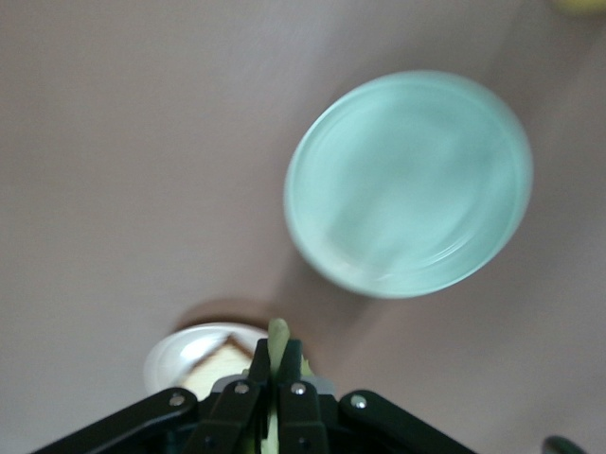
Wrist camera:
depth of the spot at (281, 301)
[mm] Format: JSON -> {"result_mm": 404}
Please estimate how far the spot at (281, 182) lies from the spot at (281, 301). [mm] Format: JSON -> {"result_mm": 138}
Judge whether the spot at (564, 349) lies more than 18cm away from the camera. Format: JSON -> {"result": true}
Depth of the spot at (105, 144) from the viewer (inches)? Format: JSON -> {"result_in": 13.5}
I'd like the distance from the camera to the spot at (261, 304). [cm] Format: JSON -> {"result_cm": 40.8}
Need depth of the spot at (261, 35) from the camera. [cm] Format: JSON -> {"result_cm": 29.0}
